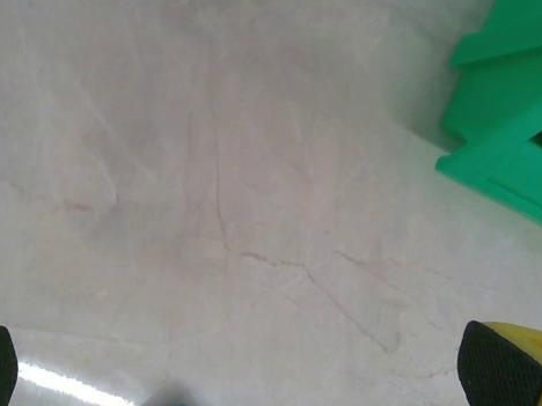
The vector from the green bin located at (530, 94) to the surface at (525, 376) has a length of 0.111 m.
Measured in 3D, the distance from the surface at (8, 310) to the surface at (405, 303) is 0.168 m.
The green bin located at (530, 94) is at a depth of 0.157 m.
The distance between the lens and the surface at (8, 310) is 0.163 m.
